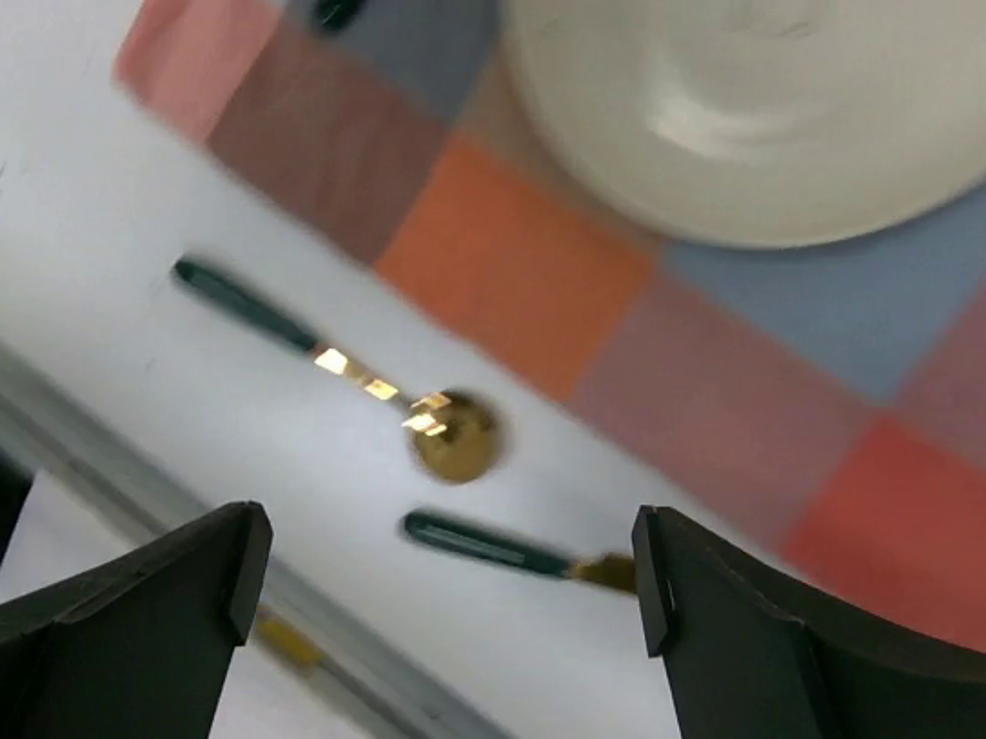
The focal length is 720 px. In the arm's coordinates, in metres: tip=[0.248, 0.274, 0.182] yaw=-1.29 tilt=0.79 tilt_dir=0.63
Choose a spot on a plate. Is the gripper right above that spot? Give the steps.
Plate: at (732, 122)
Spot straight below the gripper: (592, 425)
Gap right in the picture ~ 0.052 m
Gap up in the picture ~ 0.118 m
Picture right, in the arm's axes = (cos(yaw), sin(yaw)) = (cos(-1.29), sin(-1.29)) = (0.277, -0.961)
Picture up, in the arm's axes = (-sin(yaw), cos(yaw)) = (0.961, 0.277)
Move = gap right * picture right + gap up * picture up = 0.052 * (0.277, -0.961) + 0.118 * (0.961, 0.277) = (0.128, -0.017) m
Goal = tip + move = (0.248, 0.274) + (0.128, -0.017) = (0.376, 0.257) m
Length of the move = sqrt(0.128**2 + (-0.017)**2) = 0.129 m
Lined up (within 0.02 m)? 0.129 >= 0.02, so no
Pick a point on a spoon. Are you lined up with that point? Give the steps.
Spoon: at (453, 425)
Spot straight below the gripper: (592, 425)
Gap right in the picture ~ -0.063 m
Gap up in the picture ~ -0.003 m
Picture right, in the arm's axes = (cos(yaw), sin(yaw)) = (cos(-1.29), sin(-1.29)) = (0.277, -0.961)
Picture up, in the arm's axes = (-sin(yaw), cos(yaw)) = (0.961, 0.277)
Move = gap right * picture right + gap up * picture up = -0.063 * (0.277, -0.961) + (-0.003) * (0.961, 0.277) = (-0.020, 0.060) m
Goal = tip + move = (0.248, 0.274) + (-0.020, 0.060) = (0.228, 0.334) m
Length of the move = sqrt((-0.020)**2 + 0.060**2) = 0.063 m
Lined up (within 0.02 m)? 0.063 >= 0.02, so no
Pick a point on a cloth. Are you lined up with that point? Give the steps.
Cloth: at (836, 391)
Spot straight below the gripper: (592, 425)
Gap right in the picture ~ 0.094 m
Gap up in the picture ~ 0.018 m
Picture right, in the arm's axes = (cos(yaw), sin(yaw)) = (cos(-1.29), sin(-1.29)) = (0.277, -0.961)
Picture up, in the arm's axes = (-sin(yaw), cos(yaw)) = (0.961, 0.277)
Move = gap right * picture right + gap up * picture up = 0.094 * (0.277, -0.961) + 0.018 * (0.961, 0.277) = (0.043, -0.085) m
Goal = tip + move = (0.248, 0.274) + (0.043, -0.085) = (0.291, 0.189) m
Length of the move = sqrt(0.043**2 + (-0.085)**2) = 0.095 m
Lined up (within 0.02 m)? 0.095 >= 0.02, so no
